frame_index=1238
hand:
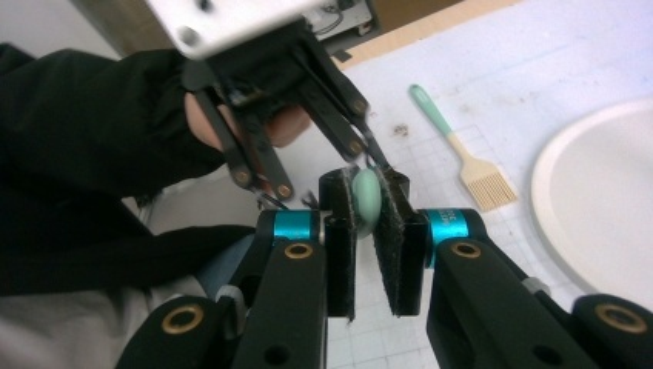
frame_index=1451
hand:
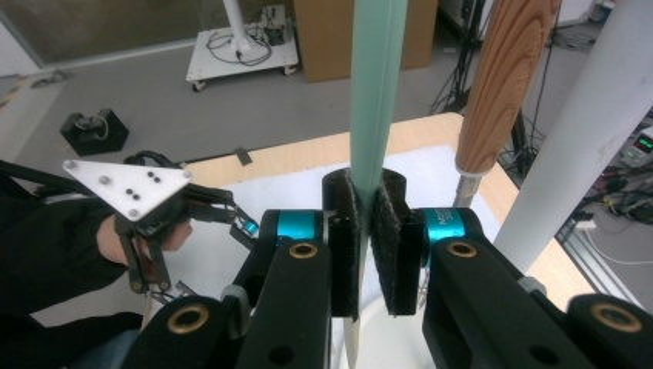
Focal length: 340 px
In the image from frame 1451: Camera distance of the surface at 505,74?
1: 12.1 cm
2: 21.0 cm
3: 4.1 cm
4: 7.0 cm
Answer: 1: 12.1 cm
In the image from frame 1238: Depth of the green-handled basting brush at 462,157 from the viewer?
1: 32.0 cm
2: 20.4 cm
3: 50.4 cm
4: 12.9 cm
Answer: 1: 32.0 cm
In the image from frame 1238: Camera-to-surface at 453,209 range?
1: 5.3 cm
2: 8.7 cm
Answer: 2: 8.7 cm
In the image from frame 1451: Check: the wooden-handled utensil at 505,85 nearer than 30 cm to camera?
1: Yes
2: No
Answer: 1: Yes
